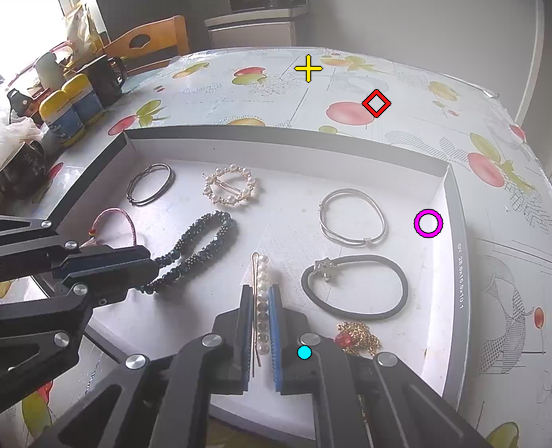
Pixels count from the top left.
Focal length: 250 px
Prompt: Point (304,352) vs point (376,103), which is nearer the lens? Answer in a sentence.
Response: Point (304,352) sits closer.

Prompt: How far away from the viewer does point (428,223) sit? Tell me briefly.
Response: Around 151 mm.

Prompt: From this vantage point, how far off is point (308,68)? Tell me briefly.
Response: About 346 mm.

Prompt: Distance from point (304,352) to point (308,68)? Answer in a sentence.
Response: That's roughly 408 mm.

